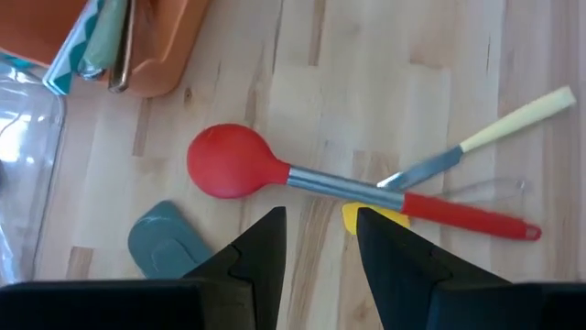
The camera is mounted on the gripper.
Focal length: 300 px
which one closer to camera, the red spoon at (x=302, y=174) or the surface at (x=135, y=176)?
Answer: The red spoon at (x=302, y=174).
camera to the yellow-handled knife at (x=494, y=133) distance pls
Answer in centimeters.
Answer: 28.1cm.
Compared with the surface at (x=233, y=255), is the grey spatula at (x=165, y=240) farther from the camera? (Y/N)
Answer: Y.
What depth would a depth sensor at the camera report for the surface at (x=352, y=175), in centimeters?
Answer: 28.4cm.
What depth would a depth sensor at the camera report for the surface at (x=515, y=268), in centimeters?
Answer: 26.8cm.
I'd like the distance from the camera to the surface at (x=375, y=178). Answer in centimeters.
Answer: 28.3cm.
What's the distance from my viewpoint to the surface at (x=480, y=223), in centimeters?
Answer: 25.9cm.
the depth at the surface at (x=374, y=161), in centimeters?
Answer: 28.4cm.
